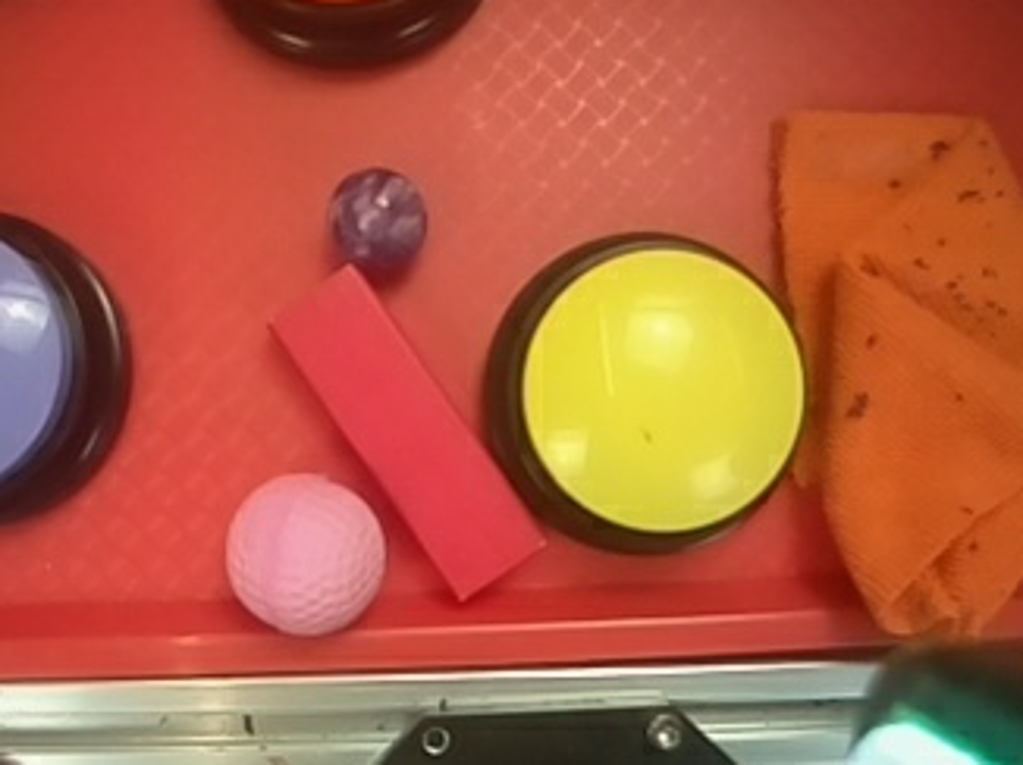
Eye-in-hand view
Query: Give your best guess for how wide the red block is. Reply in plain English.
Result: The physical width of the red block comes out to 2.7 centimeters.
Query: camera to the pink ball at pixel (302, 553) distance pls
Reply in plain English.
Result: The range from the camera to the pink ball at pixel (302, 553) is 26.1 centimeters.
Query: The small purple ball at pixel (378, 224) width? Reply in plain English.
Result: In reality, the small purple ball at pixel (378, 224) is 2.7 centimeters wide.
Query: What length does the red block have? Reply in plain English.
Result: Physically, the red block is about 9.0 centimeters in length.
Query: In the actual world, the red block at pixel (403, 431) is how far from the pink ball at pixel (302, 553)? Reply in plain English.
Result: The Euclidean distance from the red block to the pink ball at pixel (302, 553) measures 4.2 centimeters.
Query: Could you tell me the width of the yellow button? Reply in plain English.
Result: To fit around the yellow button, the fingers should spread 8.2 centimeters.
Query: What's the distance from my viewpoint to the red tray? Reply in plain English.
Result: The camera is separated from the red tray by 29.2 centimeters.
